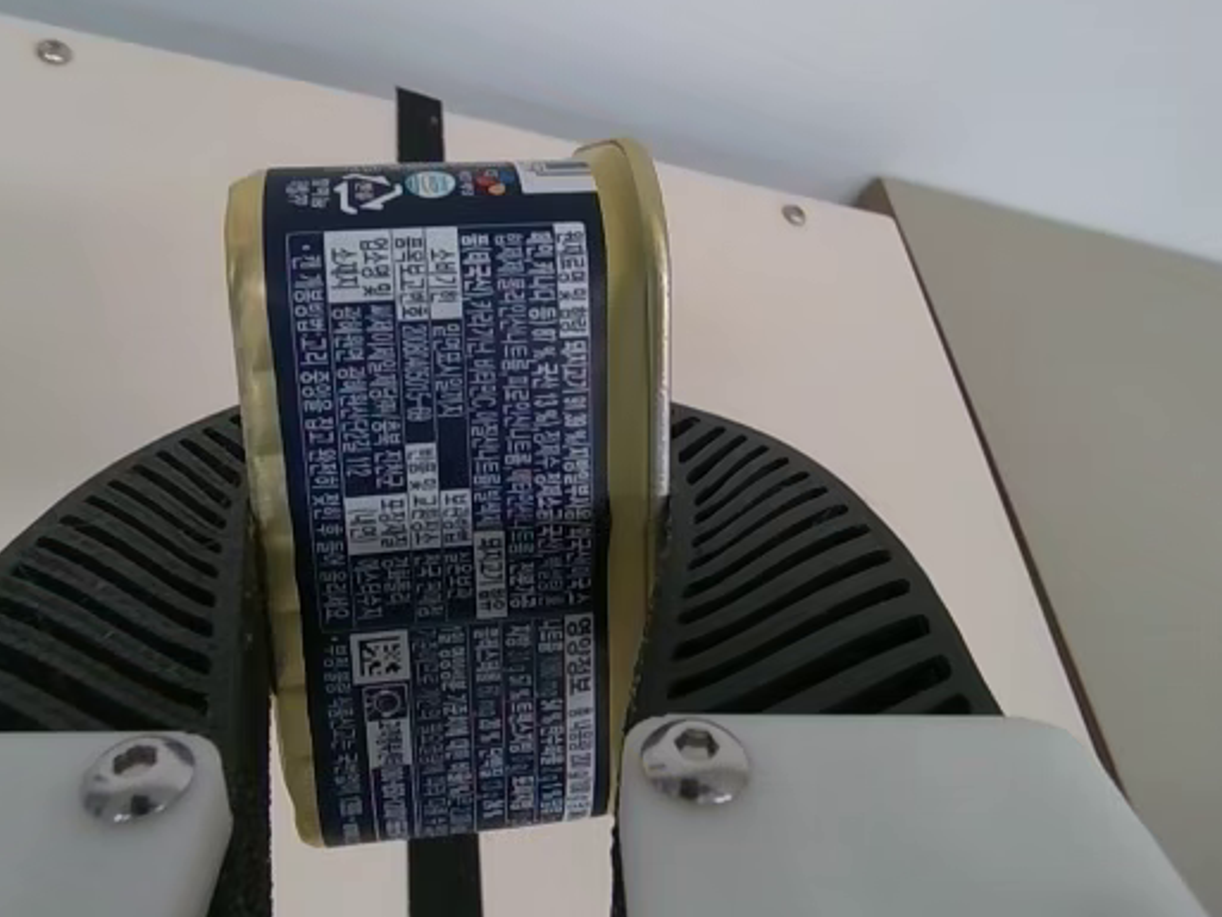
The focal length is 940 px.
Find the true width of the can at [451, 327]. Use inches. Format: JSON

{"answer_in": 1.8}

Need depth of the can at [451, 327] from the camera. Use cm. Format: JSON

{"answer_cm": 9.8}

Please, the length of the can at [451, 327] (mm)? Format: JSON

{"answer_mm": 77}

